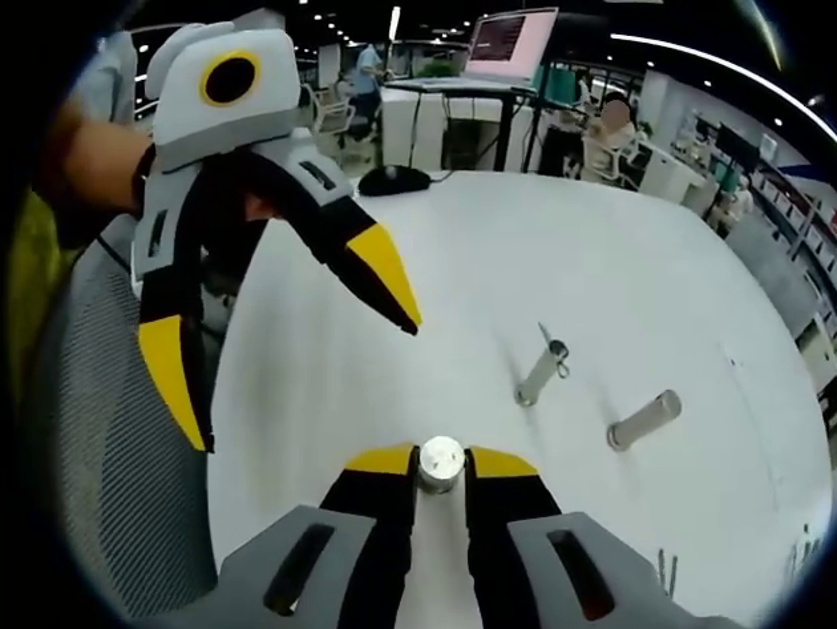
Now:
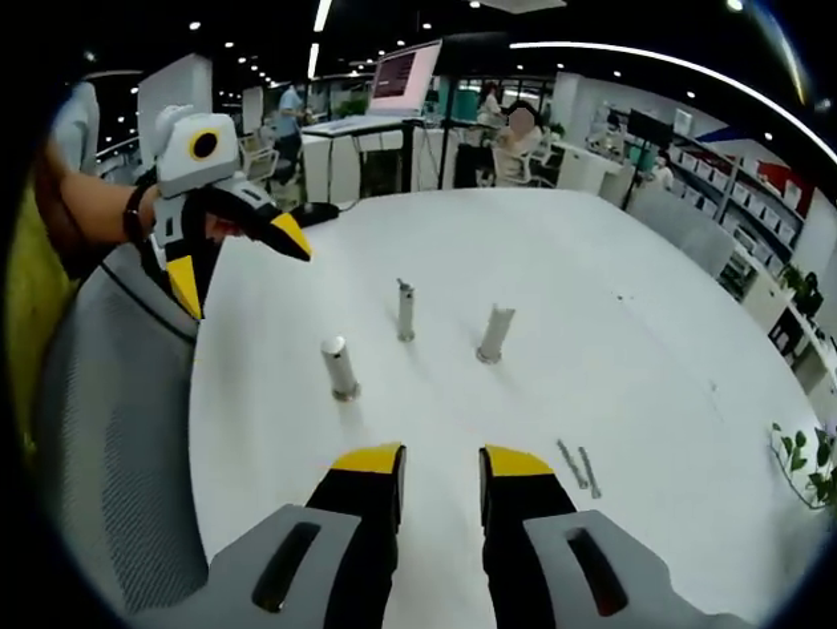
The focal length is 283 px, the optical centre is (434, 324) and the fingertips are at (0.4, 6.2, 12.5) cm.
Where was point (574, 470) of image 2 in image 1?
[661, 576]
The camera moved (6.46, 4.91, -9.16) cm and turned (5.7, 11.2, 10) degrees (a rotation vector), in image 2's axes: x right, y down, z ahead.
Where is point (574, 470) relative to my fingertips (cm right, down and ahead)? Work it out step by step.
Match in image 1: (661, 576)
Lens distortion: too large to triangulate
Depth by eye ≈ 19.2 cm
Right of the camera ≈ 11.7 cm
Down from the camera ≈ 12.2 cm
From the fingertips = (right, down, depth) - fingertips = (11.7, 12.2, 19.2) - (0.4, 6.2, 12.5) = (11.3, 6.0, 6.7) cm
Between the fingers? no
